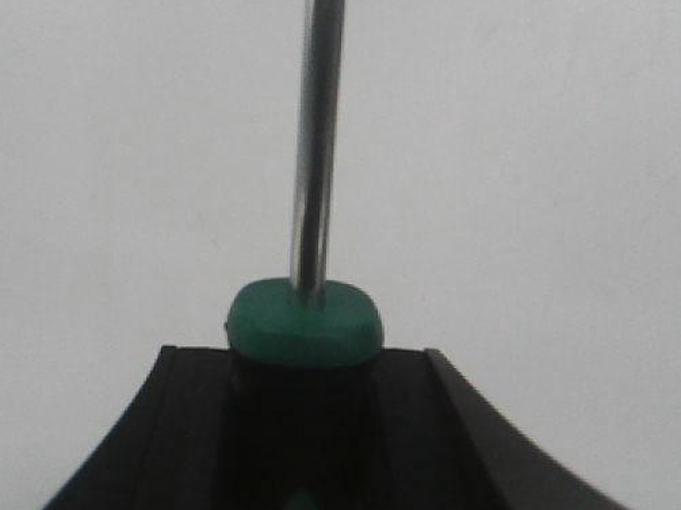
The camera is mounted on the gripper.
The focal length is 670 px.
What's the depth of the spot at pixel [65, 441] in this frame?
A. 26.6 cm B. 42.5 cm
A. 26.6 cm
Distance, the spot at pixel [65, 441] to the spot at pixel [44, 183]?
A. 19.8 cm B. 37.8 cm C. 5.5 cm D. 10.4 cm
D. 10.4 cm
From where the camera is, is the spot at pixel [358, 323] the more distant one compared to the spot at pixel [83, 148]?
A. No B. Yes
A. No
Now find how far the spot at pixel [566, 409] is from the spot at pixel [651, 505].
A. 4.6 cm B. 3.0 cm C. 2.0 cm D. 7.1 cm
A. 4.6 cm
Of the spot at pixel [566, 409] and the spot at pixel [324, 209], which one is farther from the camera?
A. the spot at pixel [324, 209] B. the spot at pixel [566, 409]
B. the spot at pixel [566, 409]
